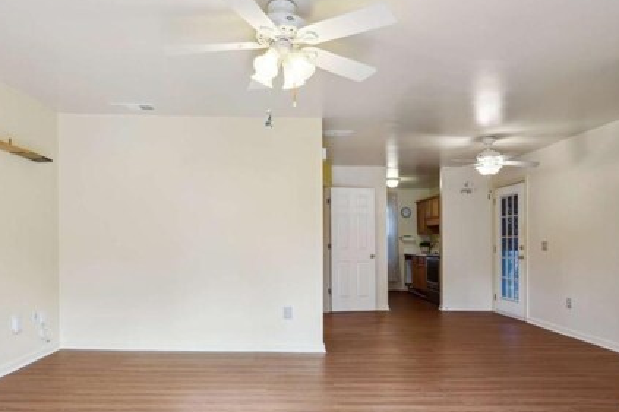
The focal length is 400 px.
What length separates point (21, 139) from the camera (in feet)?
11.0

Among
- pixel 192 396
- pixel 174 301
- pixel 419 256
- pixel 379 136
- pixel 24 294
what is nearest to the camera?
pixel 192 396

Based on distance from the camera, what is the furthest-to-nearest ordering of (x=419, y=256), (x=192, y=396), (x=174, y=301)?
1. (x=419, y=256)
2. (x=174, y=301)
3. (x=192, y=396)

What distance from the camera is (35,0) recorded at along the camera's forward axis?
2.07 meters

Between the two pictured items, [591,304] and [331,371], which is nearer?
[331,371]

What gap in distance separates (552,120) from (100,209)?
4622 millimetres

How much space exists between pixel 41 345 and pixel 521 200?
6.08 m

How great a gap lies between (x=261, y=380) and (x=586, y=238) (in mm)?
3891

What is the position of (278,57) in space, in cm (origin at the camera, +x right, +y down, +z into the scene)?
(-17, -76, 215)

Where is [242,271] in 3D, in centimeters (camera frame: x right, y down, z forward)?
(-69, 67, 396)

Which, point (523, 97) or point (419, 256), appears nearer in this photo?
point (523, 97)

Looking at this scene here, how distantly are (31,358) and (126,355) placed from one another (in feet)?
2.59

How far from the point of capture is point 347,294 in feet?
20.7

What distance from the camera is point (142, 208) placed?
3.94m

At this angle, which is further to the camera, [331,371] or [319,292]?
[319,292]

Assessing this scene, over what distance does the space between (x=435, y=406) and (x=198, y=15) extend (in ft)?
9.22

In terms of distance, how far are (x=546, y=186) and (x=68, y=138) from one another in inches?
220

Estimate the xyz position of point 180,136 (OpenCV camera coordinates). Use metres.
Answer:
(-1.31, -0.68, 4.03)

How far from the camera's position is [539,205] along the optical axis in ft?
17.8

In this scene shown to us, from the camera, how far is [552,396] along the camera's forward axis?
285cm

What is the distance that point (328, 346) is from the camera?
4.14m

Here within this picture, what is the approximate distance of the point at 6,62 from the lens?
277cm

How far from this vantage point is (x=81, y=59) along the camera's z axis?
8.98ft
